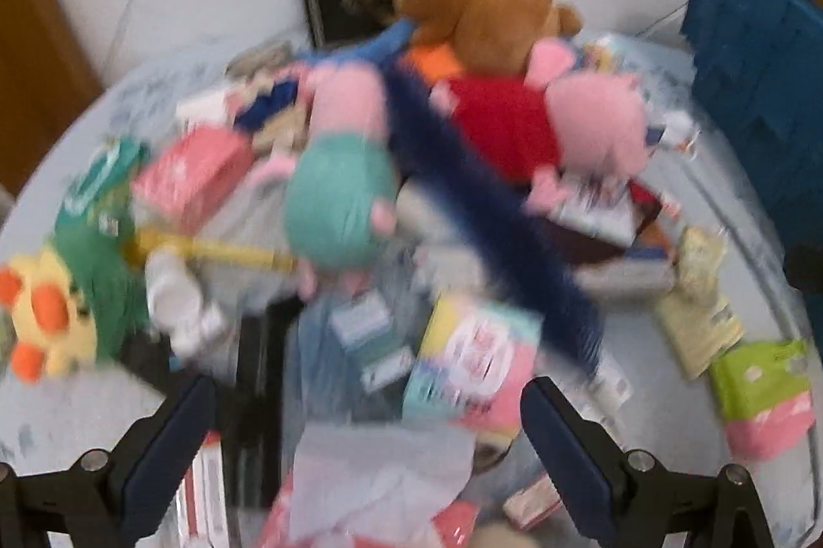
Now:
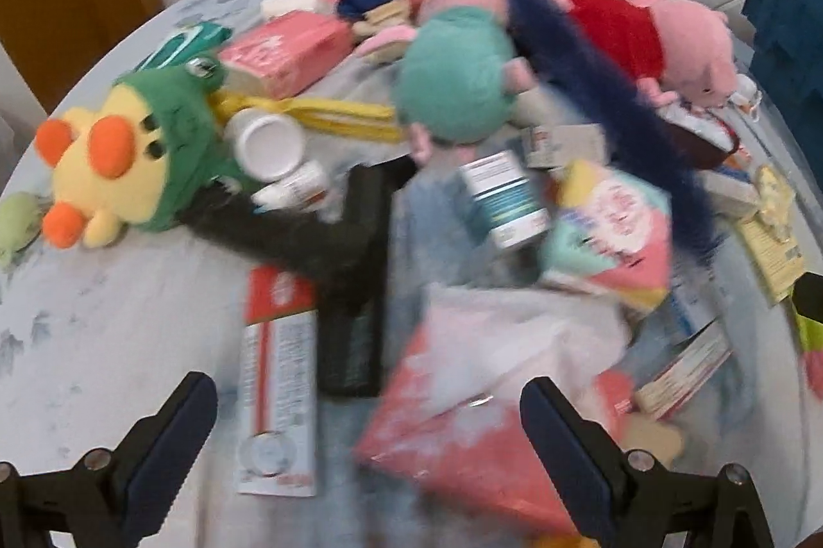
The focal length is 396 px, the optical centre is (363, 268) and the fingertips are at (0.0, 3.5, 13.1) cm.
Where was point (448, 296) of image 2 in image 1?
[312, 444]
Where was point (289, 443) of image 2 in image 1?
[213, 543]
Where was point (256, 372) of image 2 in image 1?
[184, 491]
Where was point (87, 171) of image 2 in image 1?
[35, 324]
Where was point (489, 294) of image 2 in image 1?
[350, 438]
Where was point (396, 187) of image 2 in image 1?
[287, 322]
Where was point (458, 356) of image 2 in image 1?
[320, 493]
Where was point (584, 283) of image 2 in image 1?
[440, 423]
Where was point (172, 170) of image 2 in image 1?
[99, 327]
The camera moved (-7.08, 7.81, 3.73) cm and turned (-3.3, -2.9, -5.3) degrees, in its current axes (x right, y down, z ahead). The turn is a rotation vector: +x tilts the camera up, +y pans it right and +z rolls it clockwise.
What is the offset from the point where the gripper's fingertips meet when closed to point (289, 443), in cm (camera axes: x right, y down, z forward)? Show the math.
Same point in image 1: (213, 543)
Lens distortion: too large to triangulate
Estimated depth: about 18.7 cm
Right of the camera: about -3.8 cm
Down from the camera: about 9.0 cm
From the fingertips = (right, down, depth) - fingertips = (-3.8, 9.0, 18.7) - (0.0, 3.5, 13.1) = (-3.8, 5.5, 5.6) cm
Between the fingers? no
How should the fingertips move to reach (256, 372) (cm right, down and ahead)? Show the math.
Same point in image 1: (184, 491)
Lens distortion: too large to triangulate
Estimated depth: about 20.7 cm
Right of the camera: about -5.9 cm
Down from the camera: about 5.7 cm
From the fingertips = (right, down, depth) - fingertips = (-5.9, 5.7, 20.7) - (0.0, 3.5, 13.1) = (-5.9, 2.2, 7.6) cm
Between the fingers? no
